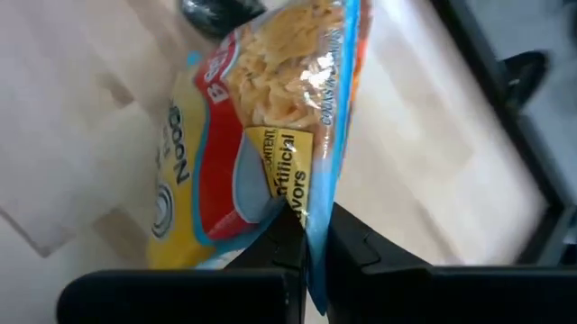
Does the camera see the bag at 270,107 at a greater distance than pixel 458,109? no
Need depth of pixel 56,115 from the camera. I'd estimate 16.1cm.
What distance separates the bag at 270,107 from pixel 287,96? Close to 0.7cm.
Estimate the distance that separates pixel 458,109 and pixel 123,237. My estimate is 30.2cm.
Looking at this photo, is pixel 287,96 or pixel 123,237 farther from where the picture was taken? Farther: pixel 123,237
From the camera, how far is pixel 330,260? Close to 8.2cm.
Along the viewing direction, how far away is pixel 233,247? That's 9.8cm.
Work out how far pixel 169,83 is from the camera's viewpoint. Somewhere near 18.6cm.
